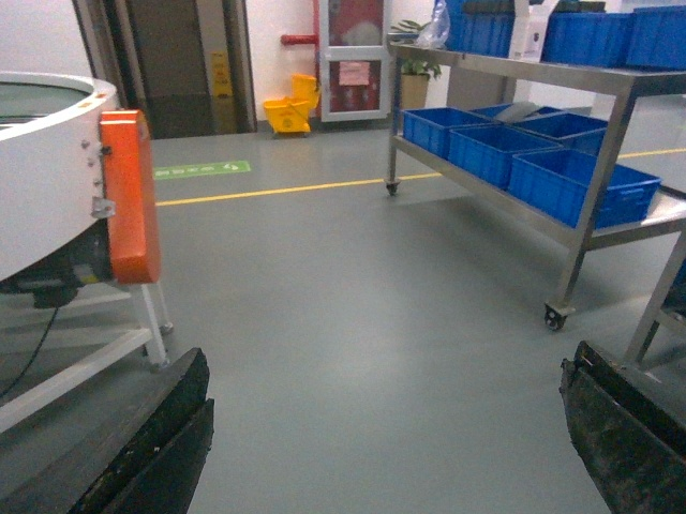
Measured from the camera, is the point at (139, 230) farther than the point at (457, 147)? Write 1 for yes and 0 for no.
0
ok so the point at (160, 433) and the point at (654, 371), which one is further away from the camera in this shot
The point at (654, 371).
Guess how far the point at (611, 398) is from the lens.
Approx. 0.3ft.
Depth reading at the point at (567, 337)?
Approx. 5.2ft.
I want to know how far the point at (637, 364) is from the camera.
Approx. 4.7ft.
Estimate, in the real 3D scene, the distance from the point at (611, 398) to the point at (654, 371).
Approx. 5.6ft.
